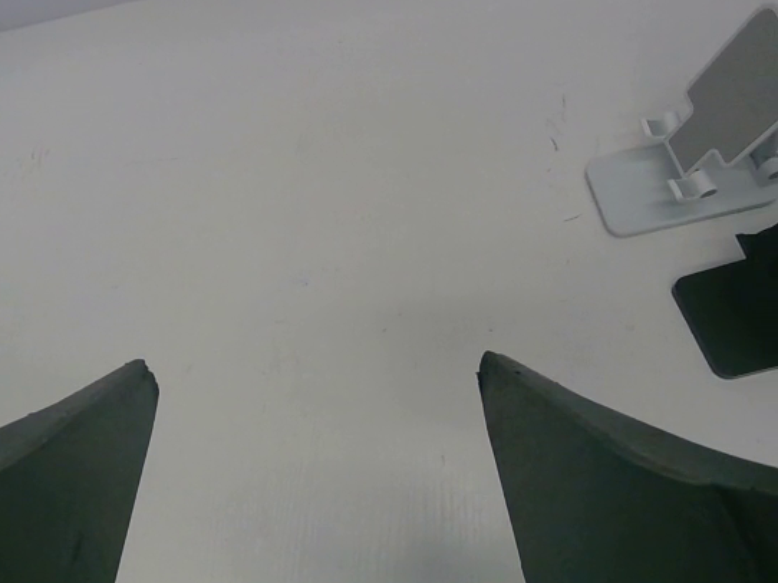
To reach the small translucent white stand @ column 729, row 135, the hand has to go right.
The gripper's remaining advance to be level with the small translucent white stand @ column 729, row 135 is 20.5 centimeters.
